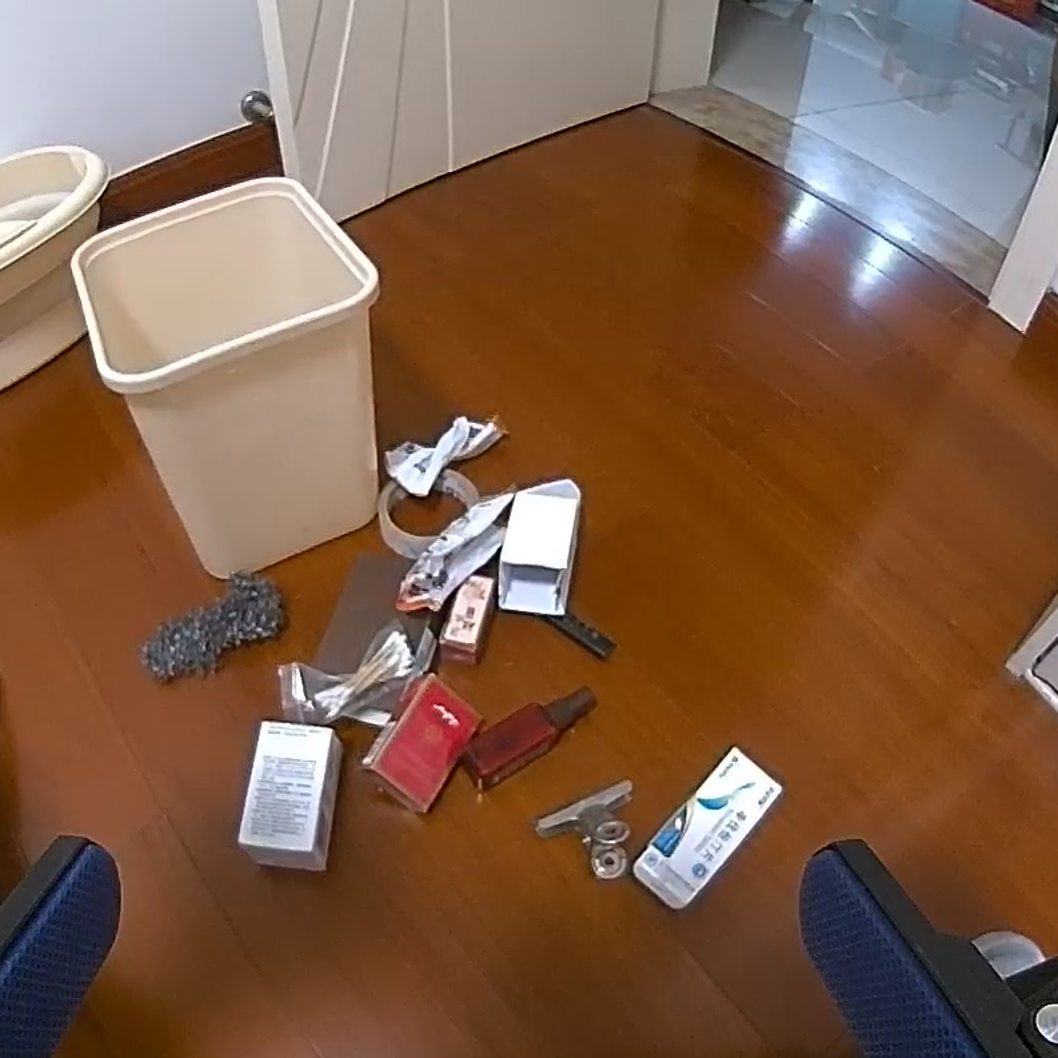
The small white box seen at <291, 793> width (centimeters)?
6.1 centimeters.

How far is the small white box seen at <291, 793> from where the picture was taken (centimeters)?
55.5 centimeters.

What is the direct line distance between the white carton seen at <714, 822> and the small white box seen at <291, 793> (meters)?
0.306 meters.

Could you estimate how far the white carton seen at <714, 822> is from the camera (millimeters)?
575 millimeters.

